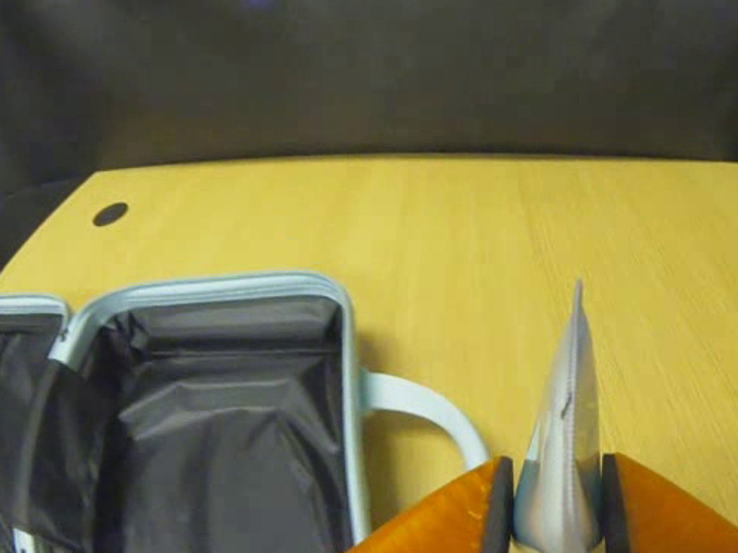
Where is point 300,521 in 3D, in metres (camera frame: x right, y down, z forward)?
(-0.055, 0.159, 0.258)

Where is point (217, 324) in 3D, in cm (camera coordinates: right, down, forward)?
(-11.4, 3.9, 34.7)

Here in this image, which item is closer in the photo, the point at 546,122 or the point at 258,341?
the point at 258,341

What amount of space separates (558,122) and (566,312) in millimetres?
321

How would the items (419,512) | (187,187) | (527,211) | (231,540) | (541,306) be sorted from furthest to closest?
1. (187,187)
2. (527,211)
3. (541,306)
4. (231,540)
5. (419,512)

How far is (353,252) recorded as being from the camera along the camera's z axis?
47.9cm

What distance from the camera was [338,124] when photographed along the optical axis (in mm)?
598

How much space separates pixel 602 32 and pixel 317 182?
0.399 meters

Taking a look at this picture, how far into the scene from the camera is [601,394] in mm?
306

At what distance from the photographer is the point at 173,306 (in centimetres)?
34.7

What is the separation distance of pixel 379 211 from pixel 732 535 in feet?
1.598

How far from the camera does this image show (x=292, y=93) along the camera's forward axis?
57.1cm

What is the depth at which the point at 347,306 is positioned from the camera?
1.038 feet

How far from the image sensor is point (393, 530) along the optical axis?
3.96 inches

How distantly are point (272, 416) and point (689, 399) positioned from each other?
29.4 centimetres

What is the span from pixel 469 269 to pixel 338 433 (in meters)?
0.215

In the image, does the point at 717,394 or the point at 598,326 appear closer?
the point at 717,394

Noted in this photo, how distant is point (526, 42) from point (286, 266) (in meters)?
0.383

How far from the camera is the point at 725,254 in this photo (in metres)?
0.399

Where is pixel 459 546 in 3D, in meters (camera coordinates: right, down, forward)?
(0.013, 0.066, 0.091)

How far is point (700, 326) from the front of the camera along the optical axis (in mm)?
334

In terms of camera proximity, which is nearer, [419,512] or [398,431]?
[419,512]

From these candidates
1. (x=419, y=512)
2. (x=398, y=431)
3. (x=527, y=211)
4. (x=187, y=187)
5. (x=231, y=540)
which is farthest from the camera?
(x=187, y=187)
